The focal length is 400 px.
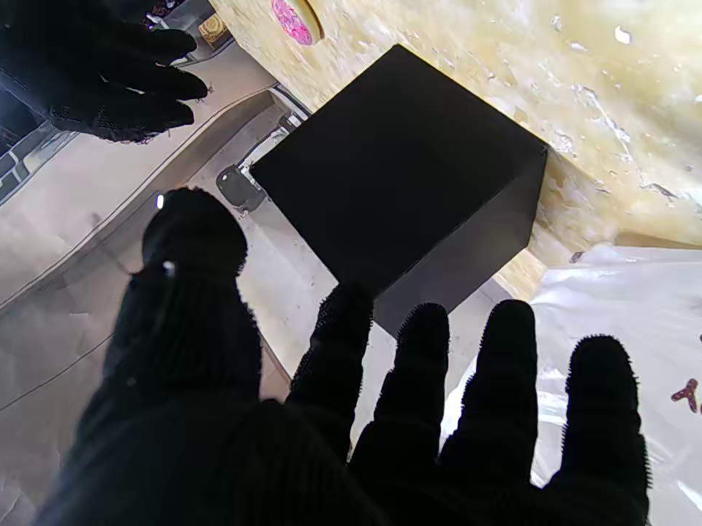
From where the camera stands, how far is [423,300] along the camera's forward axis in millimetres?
284

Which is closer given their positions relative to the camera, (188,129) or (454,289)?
(454,289)

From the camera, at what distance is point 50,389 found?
0.693 m

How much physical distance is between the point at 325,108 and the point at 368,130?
4.2 centimetres

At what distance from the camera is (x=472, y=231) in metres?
0.249

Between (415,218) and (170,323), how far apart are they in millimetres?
193

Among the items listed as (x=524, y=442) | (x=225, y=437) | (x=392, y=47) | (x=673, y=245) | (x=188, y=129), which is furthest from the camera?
(x=188, y=129)

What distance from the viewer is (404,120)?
0.883ft

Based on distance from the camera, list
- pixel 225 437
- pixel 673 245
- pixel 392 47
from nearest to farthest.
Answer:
pixel 225 437
pixel 673 245
pixel 392 47

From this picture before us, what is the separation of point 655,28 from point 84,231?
0.990 metres

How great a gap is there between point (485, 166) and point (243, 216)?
0.636 m

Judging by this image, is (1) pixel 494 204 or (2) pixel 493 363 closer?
(2) pixel 493 363

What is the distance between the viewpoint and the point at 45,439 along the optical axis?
2.095 ft

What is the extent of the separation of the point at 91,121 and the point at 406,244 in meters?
0.200

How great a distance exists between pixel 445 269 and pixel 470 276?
57 millimetres

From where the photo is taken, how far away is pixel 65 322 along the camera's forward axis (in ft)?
2.529

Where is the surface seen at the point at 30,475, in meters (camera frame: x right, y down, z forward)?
(-0.479, 0.318, 0.606)

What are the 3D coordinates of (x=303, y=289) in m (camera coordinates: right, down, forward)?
(-0.079, 0.045, 0.673)

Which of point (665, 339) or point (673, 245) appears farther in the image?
point (673, 245)

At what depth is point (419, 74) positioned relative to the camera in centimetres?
27.9

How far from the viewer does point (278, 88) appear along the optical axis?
0.892 metres

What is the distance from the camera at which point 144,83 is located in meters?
0.258

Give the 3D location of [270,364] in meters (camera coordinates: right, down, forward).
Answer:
(-0.122, 0.156, 0.617)
